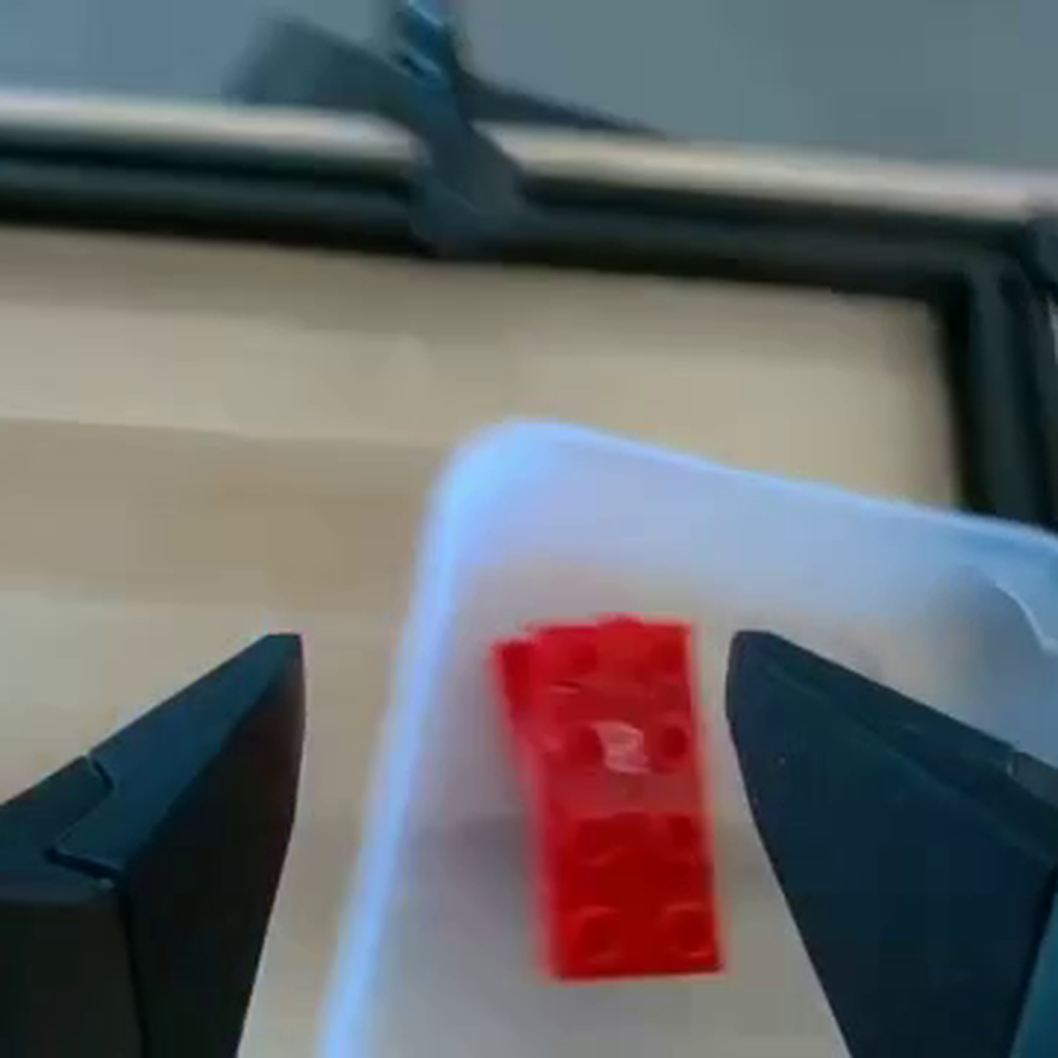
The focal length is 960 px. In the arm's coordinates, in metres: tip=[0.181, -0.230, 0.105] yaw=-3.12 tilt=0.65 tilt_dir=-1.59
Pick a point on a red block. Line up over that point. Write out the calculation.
Red block: at (589, 677)
Going straight down, the gripper lands at: (483, 752)
Gap right in the image: about 0.018 m
Gap up in the image: about 0.011 m
Image right, in the arm's axes = (cos(yaw), sin(yaw)) = (cos(-3.12), sin(-3.12)) = (-1.000, -0.022)
Image up, in the arm's axes = (-sin(yaw), cos(yaw)) = (0.022, -1.000)
Move = gap right * image right + gap up * image up = 0.018 * (-1.000, -0.022) + 0.011 * (0.022, -1.000) = (-0.018, -0.011) m
New position = tip + move = (0.181, -0.230) + (-0.018, -0.011) = (0.163, -0.241) m
Length of the move = sqrt((-0.018)^2 + (-0.011)^2) = 0.021 m
Lined up before moving (within 0.02 m)? 0.021 >= 0.02, so no
